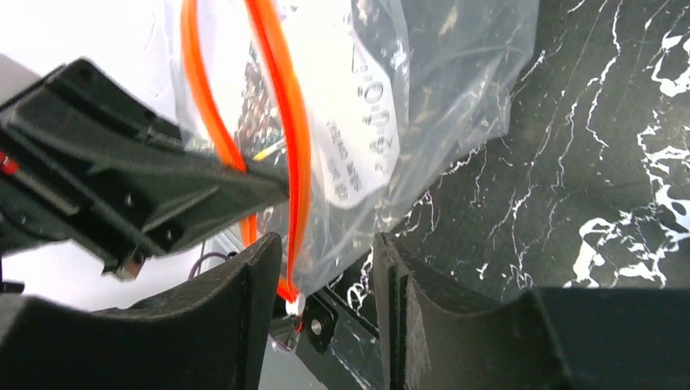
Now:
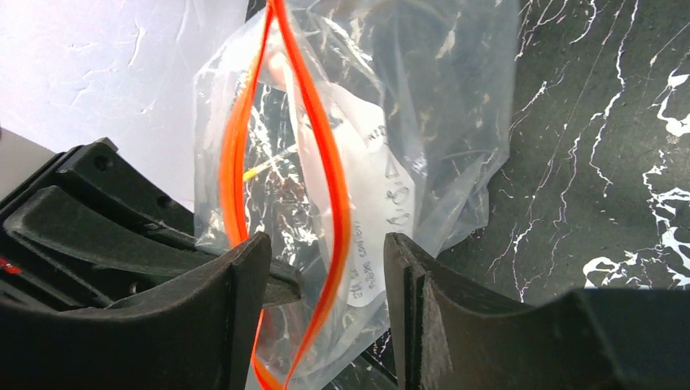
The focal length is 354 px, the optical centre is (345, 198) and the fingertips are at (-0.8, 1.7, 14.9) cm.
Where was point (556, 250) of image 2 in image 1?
[554, 214]
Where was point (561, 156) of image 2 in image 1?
[558, 122]
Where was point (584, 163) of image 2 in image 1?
[581, 128]
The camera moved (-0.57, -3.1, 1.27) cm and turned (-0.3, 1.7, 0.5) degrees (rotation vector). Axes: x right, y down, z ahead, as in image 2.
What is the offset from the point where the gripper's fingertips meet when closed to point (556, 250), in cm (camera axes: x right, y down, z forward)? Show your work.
In image 1: (554, 214)
Lens distortion: small
With the camera's turn undone = (554, 214) rotated by (0.3, -1.7, -0.5) degrees = (540, 210)
Shift in y = 210 - 250 = -40 px
Pixels from centre = 210 - 198 = 12 px
Depth = (focal length * move down - pixels from centre * move ahead) / shift = (354 * (-3.1) - 12 * 1.27) / (-40) = (-1097.4 - 15.24) / (-40) = -1112.64 / (-40) = 27.8 cm
Right of the camera ≈ 16.8 cm
Down from the camera ≈ 4.2 cm
From the fingertips = (right, down, depth) - fingertips = (16.8, 4.2, 27.8) - (-0.8, 1.7, 14.9) = (17.6, 2.5, 12.9) cm
Between the fingers? no
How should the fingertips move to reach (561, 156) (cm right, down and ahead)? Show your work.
In image 1: (558, 122)
Lens distortion: small
With the camera's turn undone = (558, 122) rotated by (0.3, -1.7, -0.5) degrees = (544, 120)
Shift in y = 120 - 156 = -36 px
Pixels from centre = 120 - 198 = -78 px
Depth = (focal length * move down - pixels from centre * move ahead) / shift = (354 * (-3.1) - (-78) * 1.27) / (-36) = (-1097.4 - (-99.06)) / (-36) = -998.34 / (-36) = 27.7 cm
Right of the camera ≈ 17.0 cm
Down from the camera ≈ -3.4 cm
From the fingertips = (right, down, depth) - fingertips = (17.0, -3.4, 27.7) - (-0.8, 1.7, 14.9) = (17.8, -5.1, 12.8) cm
Between the fingers? no
